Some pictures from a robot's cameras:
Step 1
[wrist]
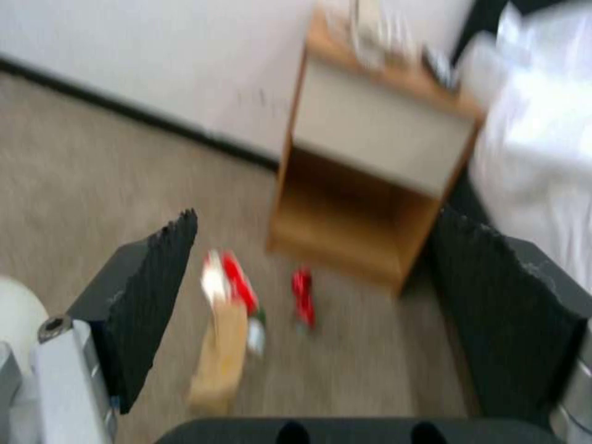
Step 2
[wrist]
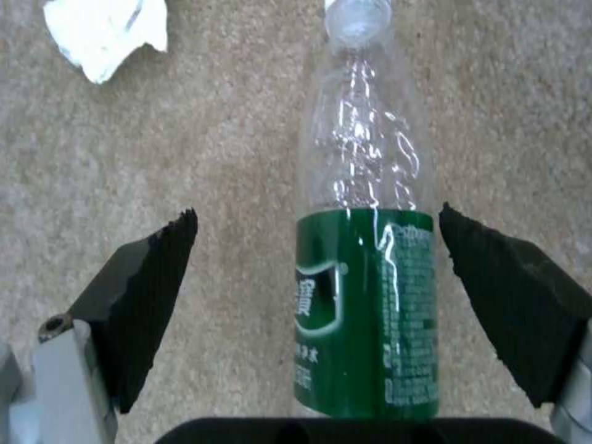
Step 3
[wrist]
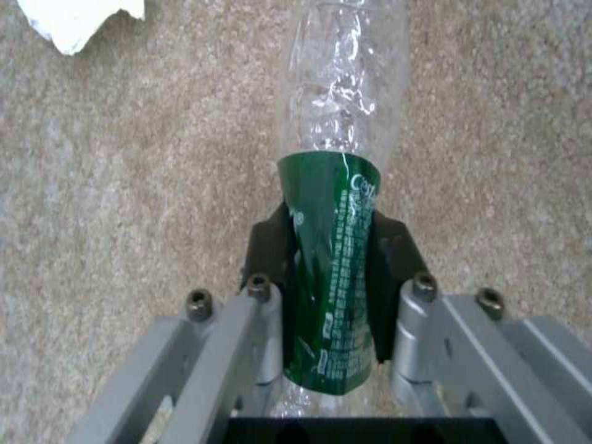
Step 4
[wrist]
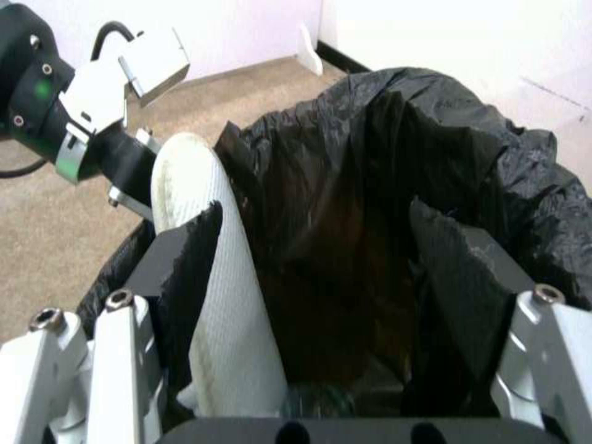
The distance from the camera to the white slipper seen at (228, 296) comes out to 7.2 inches.
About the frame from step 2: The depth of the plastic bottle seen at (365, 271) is 4.0 inches.
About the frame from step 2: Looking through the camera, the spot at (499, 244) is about 3.6 inches away.
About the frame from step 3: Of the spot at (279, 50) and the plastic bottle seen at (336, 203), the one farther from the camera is the spot at (279, 50).
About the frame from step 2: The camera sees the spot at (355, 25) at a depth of 5.5 inches.
